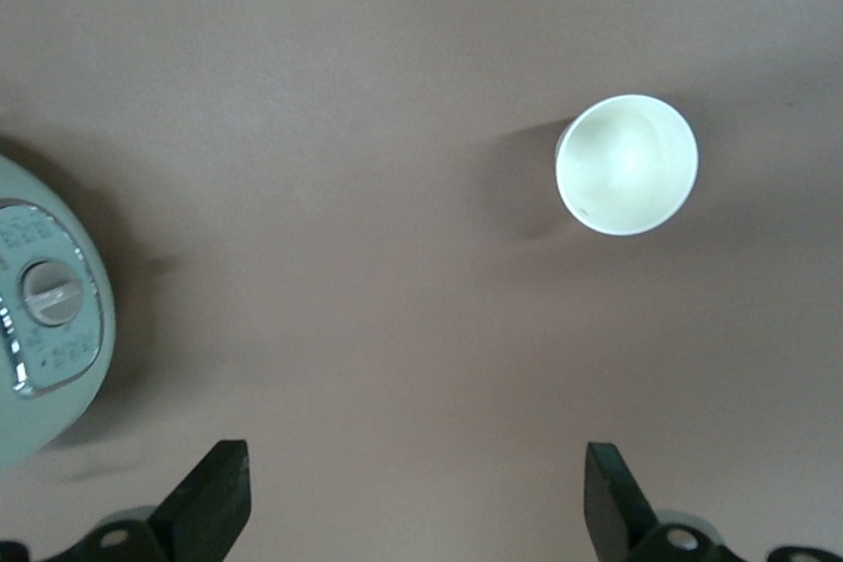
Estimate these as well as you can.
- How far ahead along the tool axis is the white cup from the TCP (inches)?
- 9.3 inches
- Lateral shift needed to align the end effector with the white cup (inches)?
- 5.1 inches right
